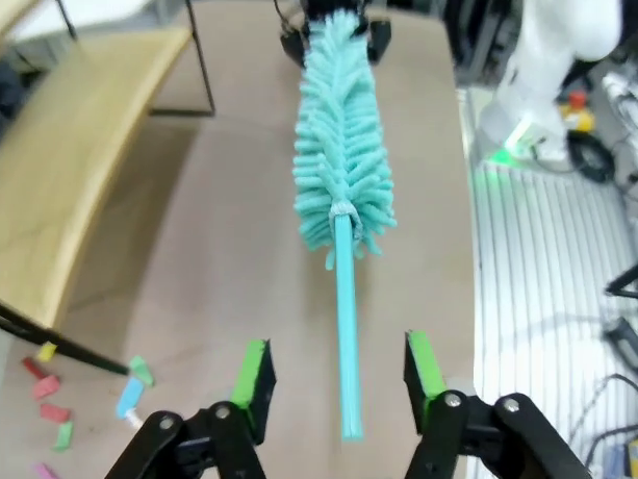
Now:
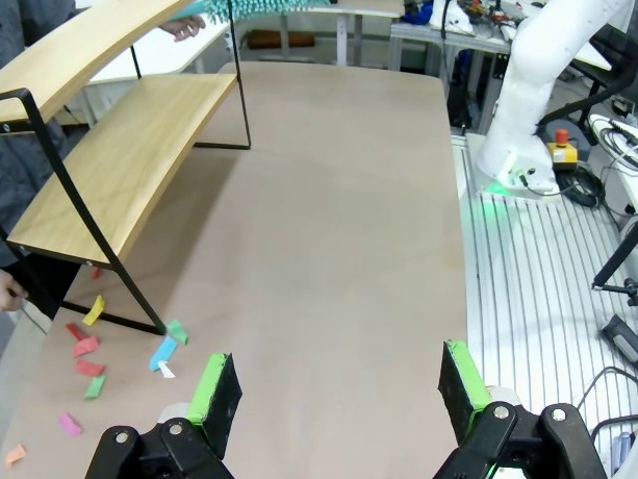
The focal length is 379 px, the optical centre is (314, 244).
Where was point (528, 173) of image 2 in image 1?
[538, 142]
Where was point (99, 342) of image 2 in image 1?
[59, 381]
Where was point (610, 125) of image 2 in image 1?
[624, 92]
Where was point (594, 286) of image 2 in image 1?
[607, 291]
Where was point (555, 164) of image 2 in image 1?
[566, 132]
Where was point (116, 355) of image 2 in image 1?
[78, 398]
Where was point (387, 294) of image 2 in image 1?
[385, 318]
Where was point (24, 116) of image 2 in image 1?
out of view
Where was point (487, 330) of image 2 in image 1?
[488, 332]
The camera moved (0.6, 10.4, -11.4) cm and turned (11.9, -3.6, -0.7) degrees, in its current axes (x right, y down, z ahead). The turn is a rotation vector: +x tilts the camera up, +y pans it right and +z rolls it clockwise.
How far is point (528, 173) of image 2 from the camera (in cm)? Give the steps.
In image 1: (538, 142)
Lens distortion: too large to triangulate
Depth by eye ≈ 80.2 cm
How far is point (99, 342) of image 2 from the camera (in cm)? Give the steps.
In image 1: (59, 381)
Lens distortion: too large to triangulate
Depth by eye ≈ 46.0 cm
